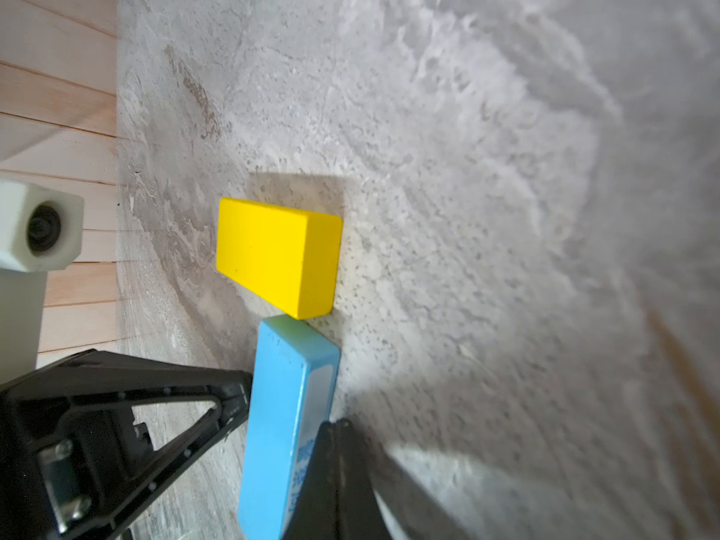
i need the depth for pixel (57, 450)
I need it in centimetres.
8.7
Pixel (507, 425) vs pixel (229, 391): is the first one farther from the camera?
No
which one closer to camera, pixel (388, 48) or pixel (245, 239)?
pixel (388, 48)
Report the depth value at pixel (272, 466). I need it in centimetres.
9.6
